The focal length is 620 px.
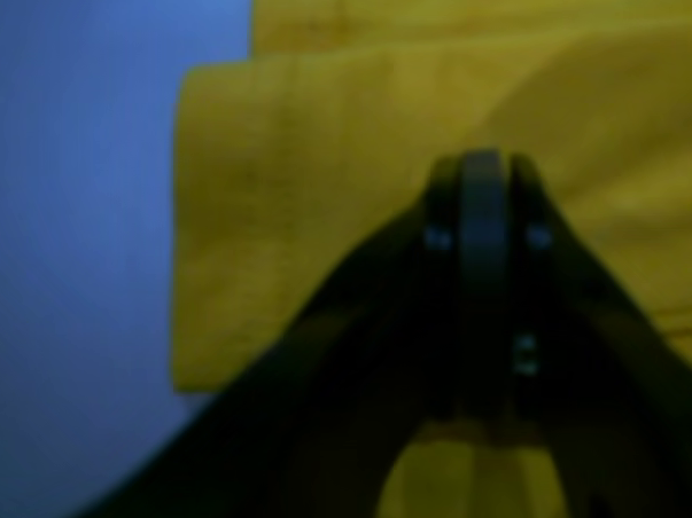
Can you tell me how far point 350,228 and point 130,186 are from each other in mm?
57

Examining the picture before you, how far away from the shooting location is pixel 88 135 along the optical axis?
165 mm

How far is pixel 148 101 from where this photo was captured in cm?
16.2

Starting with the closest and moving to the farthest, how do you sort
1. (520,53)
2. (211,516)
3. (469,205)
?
(211,516), (469,205), (520,53)

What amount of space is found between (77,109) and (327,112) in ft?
0.221

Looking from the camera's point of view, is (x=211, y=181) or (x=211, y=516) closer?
(x=211, y=516)

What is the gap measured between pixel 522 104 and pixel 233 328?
80 millimetres

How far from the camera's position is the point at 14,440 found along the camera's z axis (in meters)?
0.163

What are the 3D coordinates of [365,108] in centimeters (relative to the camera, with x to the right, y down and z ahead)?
(0.5, -3.3, 13.7)

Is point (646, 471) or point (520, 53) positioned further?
point (520, 53)

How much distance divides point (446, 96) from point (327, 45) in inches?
1.44

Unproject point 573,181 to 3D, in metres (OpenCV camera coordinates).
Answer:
(0.049, -0.017, 0.128)

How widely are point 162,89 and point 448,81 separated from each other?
0.232ft

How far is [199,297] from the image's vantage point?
0.149 metres

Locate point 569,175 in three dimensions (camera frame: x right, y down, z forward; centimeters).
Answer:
(4.8, -1.8, 12.8)

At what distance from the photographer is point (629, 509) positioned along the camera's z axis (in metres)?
0.066

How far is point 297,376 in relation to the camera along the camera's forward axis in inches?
2.80

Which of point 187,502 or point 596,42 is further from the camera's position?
point 596,42

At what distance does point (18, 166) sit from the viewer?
169 millimetres

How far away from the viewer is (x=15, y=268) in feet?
0.547

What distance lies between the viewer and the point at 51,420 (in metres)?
0.160

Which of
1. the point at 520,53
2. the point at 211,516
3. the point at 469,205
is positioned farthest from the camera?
the point at 520,53

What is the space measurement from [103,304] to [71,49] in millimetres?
64
